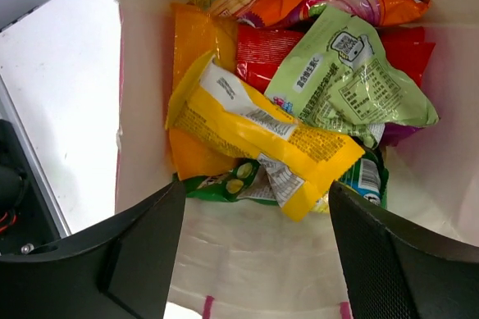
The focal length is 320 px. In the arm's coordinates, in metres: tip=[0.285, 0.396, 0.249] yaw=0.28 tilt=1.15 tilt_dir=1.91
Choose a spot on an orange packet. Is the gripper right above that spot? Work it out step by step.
Orange packet: pixel (200, 34)
Spot straight below the gripper: (270, 199)
Offset right in the image ≈ -0.038 m
Offset up in the image ≈ 0.098 m
Image right, in the arm's axes = (cos(yaw), sin(yaw)) = (cos(0.28), sin(0.28)) = (0.961, 0.276)
Image up, in the arm's axes = (-sin(yaw), cos(yaw)) = (-0.276, 0.961)
Move = offset right × image right + offset up × image up = -0.038 × (0.961, 0.276) + 0.098 × (-0.276, 0.961) = (-0.064, 0.084) m
New position = tip + move = (0.285, 0.396) + (-0.064, 0.084) = (0.221, 0.480) m
Distance to move = √((-0.064)² + 0.084²) = 0.106 m
Lined up (within 0.02 m)? 0.106 ≥ 0.02, so no
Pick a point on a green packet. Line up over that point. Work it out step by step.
Green packet: pixel (335, 81)
Spot straight below the gripper: (270, 199)
Offset right in the image ≈ 0.044 m
Offset up in the image ≈ 0.062 m
Image right, in the arm's axes = (cos(yaw), sin(yaw)) = (cos(0.28), sin(0.28)) = (0.961, 0.276)
Image up, in the arm's axes = (-sin(yaw), cos(yaw)) = (-0.276, 0.961)
Move = offset right × image right + offset up × image up = 0.044 × (0.961, 0.276) + 0.062 × (-0.276, 0.961) = (0.025, 0.072) m
New position = tip + move = (0.285, 0.396) + (0.025, 0.072) = (0.310, 0.468) m
Distance to move = √(0.025² + 0.072²) = 0.076 m
Already lined up (within 0.02 m)? 0.076 ≥ 0.02, so no
